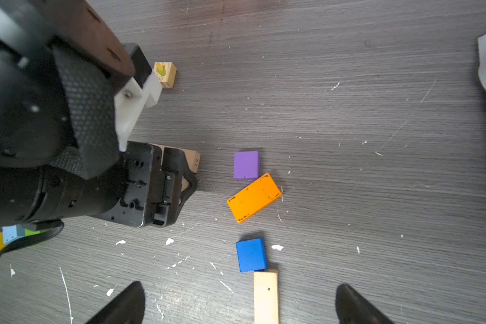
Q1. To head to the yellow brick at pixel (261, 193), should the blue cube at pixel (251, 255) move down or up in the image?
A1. Up

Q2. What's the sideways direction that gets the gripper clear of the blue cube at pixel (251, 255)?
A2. Left

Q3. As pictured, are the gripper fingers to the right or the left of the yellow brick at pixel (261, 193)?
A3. Left

